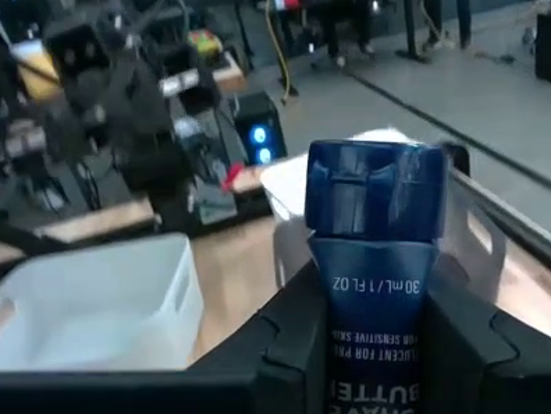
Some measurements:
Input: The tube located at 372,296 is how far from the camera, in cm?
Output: 8.3 cm
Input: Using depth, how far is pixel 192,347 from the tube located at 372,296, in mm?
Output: 406 mm
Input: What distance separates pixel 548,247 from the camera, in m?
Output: 0.430 m
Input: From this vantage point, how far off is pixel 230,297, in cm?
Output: 51.9 cm
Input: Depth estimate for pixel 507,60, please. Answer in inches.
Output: 148.8 in
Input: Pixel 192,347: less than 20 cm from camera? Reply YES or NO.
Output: NO
